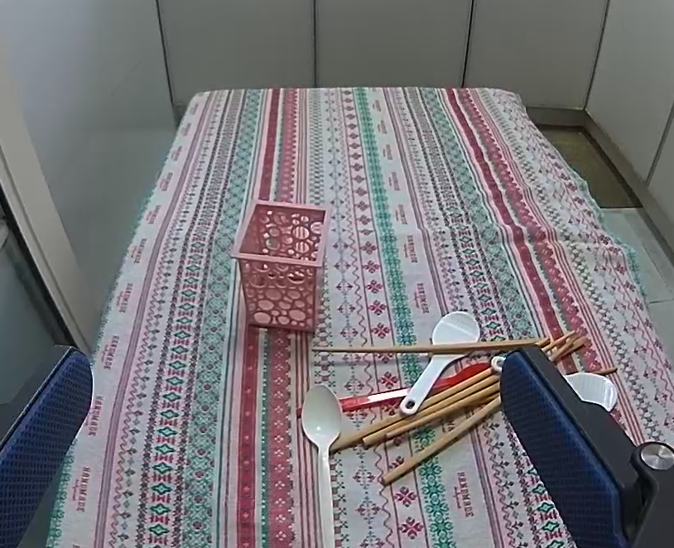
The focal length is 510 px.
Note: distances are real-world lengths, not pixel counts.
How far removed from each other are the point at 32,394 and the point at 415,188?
2.045 ft

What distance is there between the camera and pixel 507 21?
116.9 centimetres

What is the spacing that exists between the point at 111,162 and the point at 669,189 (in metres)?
1.240

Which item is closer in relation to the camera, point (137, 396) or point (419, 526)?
point (419, 526)

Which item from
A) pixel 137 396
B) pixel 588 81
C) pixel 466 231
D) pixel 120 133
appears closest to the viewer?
pixel 137 396

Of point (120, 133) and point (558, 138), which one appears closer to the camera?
point (120, 133)

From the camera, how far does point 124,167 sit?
99.3 cm

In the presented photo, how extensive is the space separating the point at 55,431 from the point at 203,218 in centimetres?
54.4

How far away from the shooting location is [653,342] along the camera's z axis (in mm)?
486

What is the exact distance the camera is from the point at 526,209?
2.122 feet

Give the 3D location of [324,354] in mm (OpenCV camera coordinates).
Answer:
(-11, 77, 483)

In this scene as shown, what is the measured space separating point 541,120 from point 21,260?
141.2 cm

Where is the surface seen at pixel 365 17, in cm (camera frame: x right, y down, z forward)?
(8.0, -63.6, 115.7)

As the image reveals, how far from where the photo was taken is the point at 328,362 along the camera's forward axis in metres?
0.477

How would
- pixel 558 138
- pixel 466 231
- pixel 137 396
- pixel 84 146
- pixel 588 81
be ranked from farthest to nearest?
pixel 558 138 → pixel 588 81 → pixel 84 146 → pixel 466 231 → pixel 137 396

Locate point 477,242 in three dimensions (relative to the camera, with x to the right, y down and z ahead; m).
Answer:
(0.169, -0.035, 0.595)

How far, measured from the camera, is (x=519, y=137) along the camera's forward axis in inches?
30.33

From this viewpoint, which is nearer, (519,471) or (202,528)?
(202,528)

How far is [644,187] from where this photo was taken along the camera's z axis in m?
1.117

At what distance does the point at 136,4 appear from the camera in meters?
0.966

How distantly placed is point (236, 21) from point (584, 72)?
995mm

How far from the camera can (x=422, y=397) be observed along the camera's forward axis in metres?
0.436

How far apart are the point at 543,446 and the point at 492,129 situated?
0.773 metres
